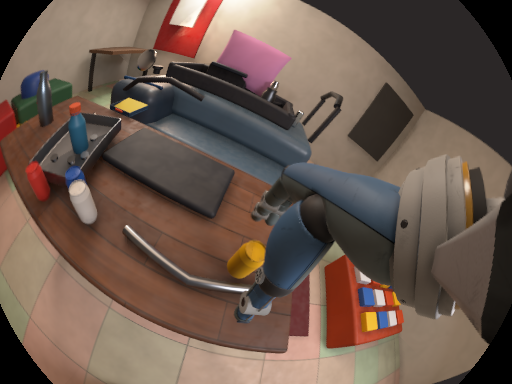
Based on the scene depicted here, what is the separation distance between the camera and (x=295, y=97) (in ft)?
8.629

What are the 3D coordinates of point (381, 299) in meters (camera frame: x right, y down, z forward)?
(1.114, 0.954, 0.980)

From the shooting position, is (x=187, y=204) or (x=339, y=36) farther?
(x=339, y=36)

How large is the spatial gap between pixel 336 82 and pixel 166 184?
318.0 cm

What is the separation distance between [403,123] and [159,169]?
4002mm

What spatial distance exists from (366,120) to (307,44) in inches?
68.83

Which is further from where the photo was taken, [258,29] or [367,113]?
[367,113]

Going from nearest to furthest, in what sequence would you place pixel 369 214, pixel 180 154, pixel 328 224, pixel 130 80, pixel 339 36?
1. pixel 369 214
2. pixel 328 224
3. pixel 180 154
4. pixel 130 80
5. pixel 339 36

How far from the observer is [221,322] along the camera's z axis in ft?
0.753

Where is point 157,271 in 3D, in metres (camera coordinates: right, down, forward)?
(-0.176, 0.142, 0.242)

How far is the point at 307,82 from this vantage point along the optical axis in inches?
95.10

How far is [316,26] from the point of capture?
1707 mm

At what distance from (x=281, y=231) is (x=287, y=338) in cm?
30.0

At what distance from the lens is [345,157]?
3165 mm

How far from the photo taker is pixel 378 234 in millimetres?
63

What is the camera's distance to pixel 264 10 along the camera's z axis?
164.3cm

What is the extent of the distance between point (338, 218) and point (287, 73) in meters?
3.121

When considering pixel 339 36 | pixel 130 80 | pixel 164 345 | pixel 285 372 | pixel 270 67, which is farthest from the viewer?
pixel 339 36

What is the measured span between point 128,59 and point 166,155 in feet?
14.365

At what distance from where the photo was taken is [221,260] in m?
0.320

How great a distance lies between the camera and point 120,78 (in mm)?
2371

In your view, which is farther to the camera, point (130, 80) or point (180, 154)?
point (130, 80)

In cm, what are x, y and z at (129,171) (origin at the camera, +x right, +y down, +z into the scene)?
(-30.4, -4.9, 32.3)
